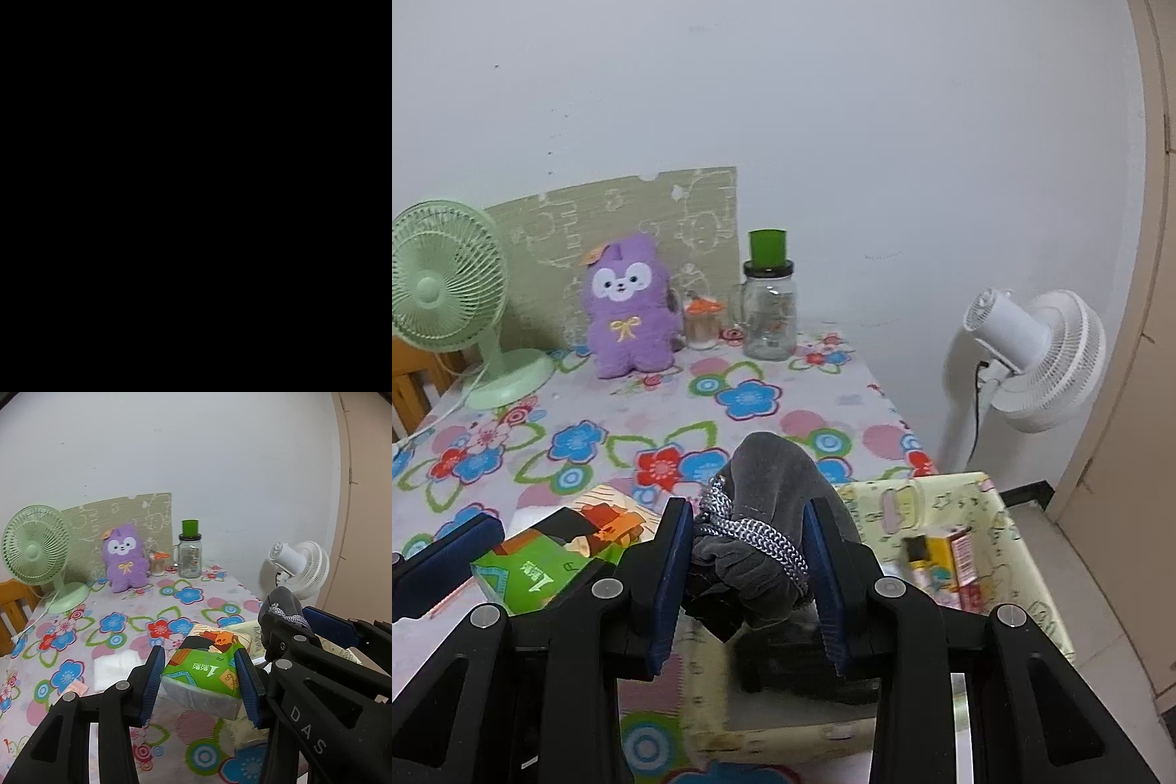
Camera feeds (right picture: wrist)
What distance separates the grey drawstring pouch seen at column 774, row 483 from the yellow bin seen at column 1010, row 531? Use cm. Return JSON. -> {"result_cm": 18.5}
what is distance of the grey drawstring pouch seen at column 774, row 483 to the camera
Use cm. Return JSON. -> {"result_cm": 11.8}
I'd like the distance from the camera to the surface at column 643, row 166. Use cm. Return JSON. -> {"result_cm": 54.7}
